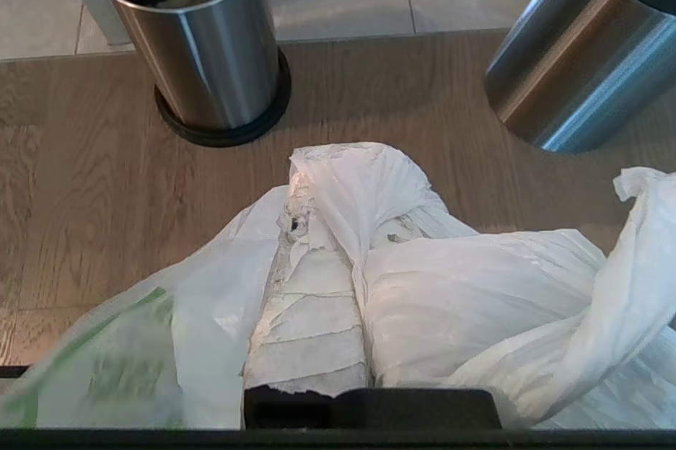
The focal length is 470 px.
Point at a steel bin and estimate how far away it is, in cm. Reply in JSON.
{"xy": [189, 27], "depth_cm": 50.7}
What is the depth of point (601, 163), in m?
0.75
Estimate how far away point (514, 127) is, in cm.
76.0
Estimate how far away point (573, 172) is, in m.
0.74
